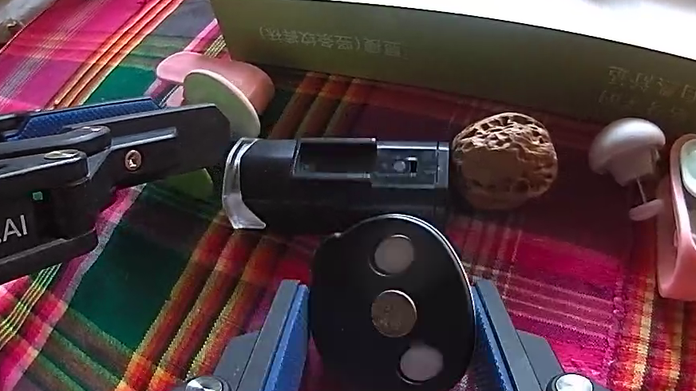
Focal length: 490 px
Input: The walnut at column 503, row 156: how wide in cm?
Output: 2.8 cm.
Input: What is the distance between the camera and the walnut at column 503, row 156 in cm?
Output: 12.8 cm.
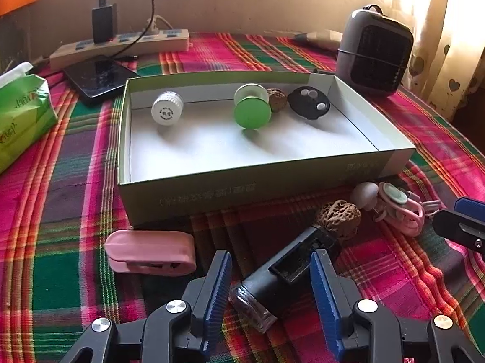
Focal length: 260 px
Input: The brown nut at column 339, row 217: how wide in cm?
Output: 2.6 cm.
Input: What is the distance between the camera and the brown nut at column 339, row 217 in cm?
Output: 15.0 cm.
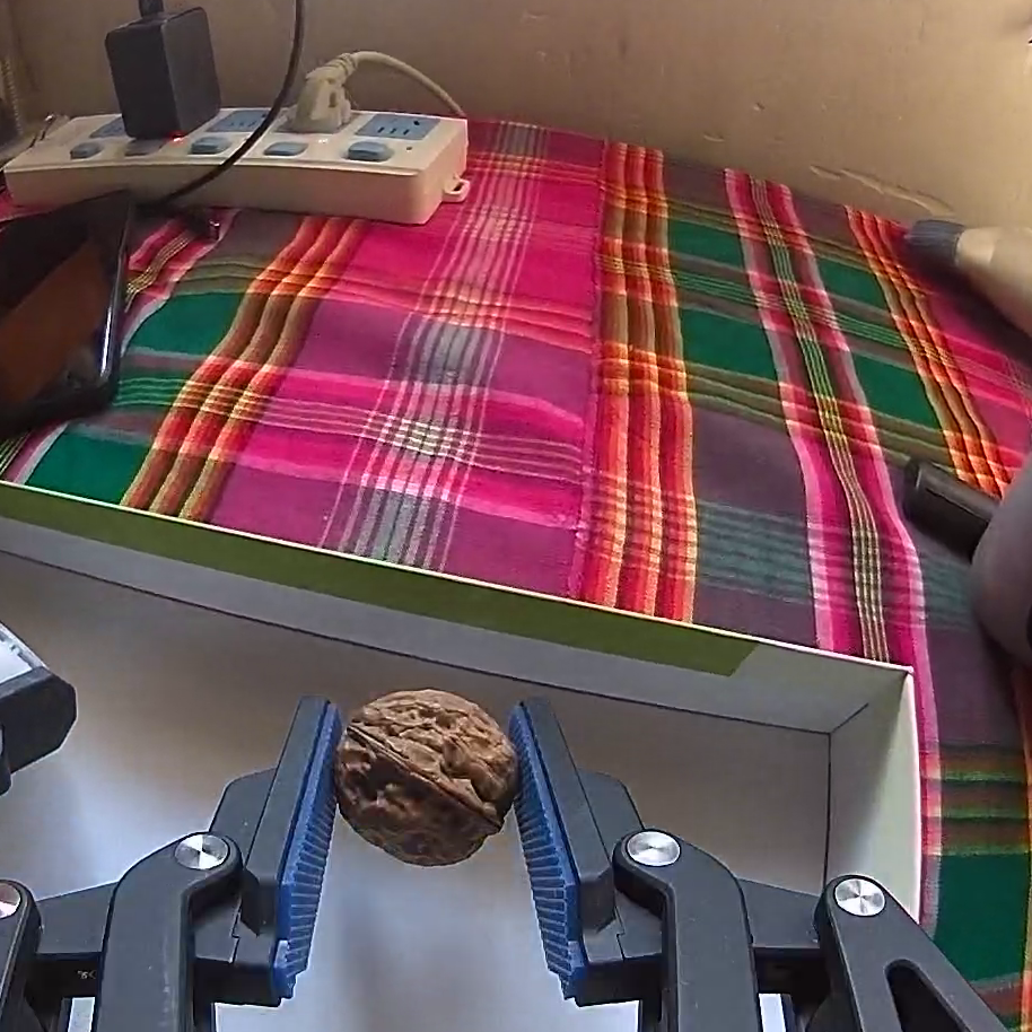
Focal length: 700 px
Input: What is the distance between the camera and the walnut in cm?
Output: 10.1 cm.
